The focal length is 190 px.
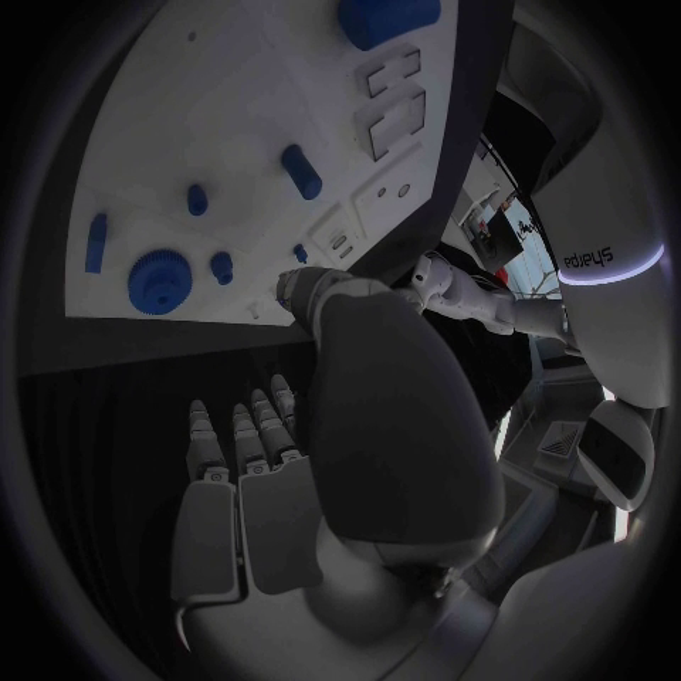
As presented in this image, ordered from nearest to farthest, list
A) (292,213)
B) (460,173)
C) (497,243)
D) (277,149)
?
1. (277,149)
2. (292,213)
3. (460,173)
4. (497,243)

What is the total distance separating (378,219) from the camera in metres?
0.278

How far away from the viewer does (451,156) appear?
9.29 inches

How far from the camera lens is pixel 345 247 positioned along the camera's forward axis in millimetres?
292

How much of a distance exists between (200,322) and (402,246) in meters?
0.464

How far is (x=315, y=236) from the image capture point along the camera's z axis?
0.228 m

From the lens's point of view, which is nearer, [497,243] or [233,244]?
[233,244]

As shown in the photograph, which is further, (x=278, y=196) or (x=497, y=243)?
(x=497, y=243)

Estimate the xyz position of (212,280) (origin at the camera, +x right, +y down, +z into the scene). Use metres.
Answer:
(-0.137, -0.053, 0.182)

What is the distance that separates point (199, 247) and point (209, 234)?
25 mm

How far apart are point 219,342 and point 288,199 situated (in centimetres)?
24.3

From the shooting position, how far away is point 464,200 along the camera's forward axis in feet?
3.763

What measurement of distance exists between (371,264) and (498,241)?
1518 millimetres

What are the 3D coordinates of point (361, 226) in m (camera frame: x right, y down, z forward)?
(0.039, -0.140, 0.273)

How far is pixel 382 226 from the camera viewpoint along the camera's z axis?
1.006 feet

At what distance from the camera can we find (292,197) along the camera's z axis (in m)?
0.152

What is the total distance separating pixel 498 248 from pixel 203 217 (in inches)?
73.40

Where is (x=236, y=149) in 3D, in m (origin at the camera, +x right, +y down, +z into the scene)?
(-0.065, -0.099, 0.091)

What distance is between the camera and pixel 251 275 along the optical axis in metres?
0.222

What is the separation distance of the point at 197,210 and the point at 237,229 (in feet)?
0.167

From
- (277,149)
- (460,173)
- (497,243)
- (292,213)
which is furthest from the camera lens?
(497,243)

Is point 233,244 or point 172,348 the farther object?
point 172,348

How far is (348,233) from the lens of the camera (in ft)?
0.866
